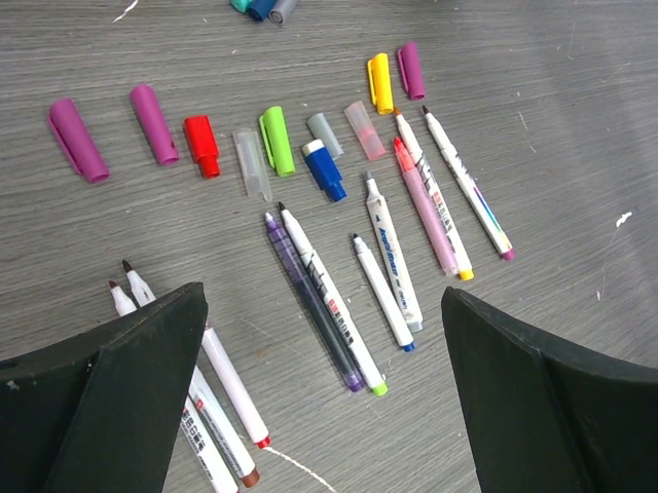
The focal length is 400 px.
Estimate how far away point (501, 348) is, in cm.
9.9
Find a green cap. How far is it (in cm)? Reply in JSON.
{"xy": [272, 123], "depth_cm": 24.3}
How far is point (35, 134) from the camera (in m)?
0.200
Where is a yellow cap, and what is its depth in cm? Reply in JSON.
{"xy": [377, 66], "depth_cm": 28.4}
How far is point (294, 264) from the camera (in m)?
0.238
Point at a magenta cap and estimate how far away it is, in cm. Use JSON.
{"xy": [78, 148], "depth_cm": 19.9}
